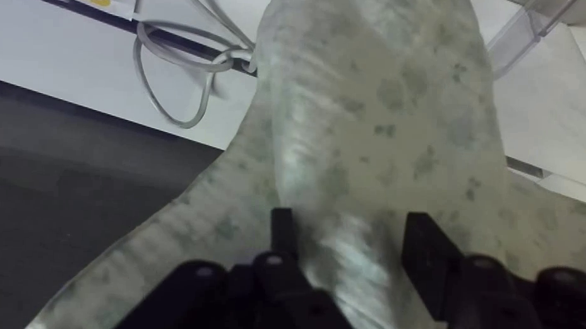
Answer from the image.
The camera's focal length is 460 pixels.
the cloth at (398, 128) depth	7.5 in
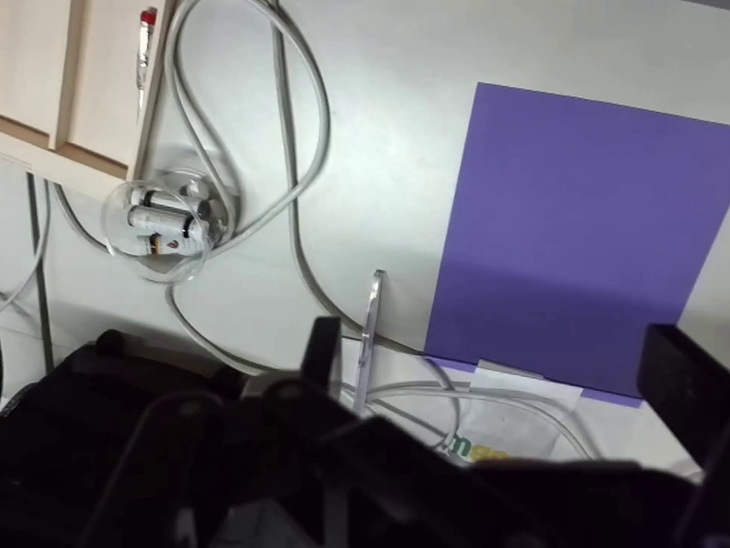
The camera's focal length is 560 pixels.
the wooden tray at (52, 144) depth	24.6 in
